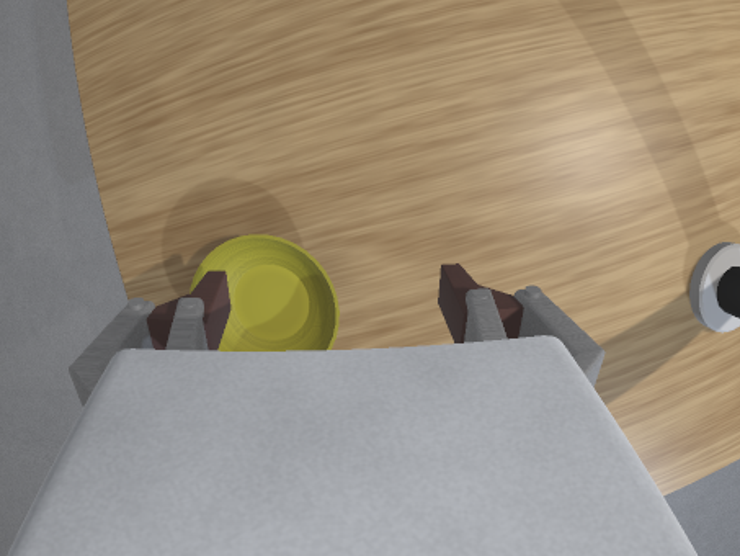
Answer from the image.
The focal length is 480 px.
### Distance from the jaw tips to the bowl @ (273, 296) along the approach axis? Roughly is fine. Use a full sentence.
The forward distance from the fingertips along the gripper's axis to the bowl @ (273, 296) is 10 inches.

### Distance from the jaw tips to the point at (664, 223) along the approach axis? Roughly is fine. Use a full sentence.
The forward distance from the fingertips along the gripper's axis to the point at (664, 223) is 9 inches.

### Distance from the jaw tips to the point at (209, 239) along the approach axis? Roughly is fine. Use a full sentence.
The forward distance from the fingertips along the gripper's axis to the point at (209, 239) is 11 inches.

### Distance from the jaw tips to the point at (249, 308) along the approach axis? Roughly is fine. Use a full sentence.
The forward distance from the fingertips along the gripper's axis to the point at (249, 308) is 10 inches.

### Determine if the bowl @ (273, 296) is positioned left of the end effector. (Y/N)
Y

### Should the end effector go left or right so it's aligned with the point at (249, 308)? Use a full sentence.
In this image, the point at (249, 308) sits on the gripper's left.

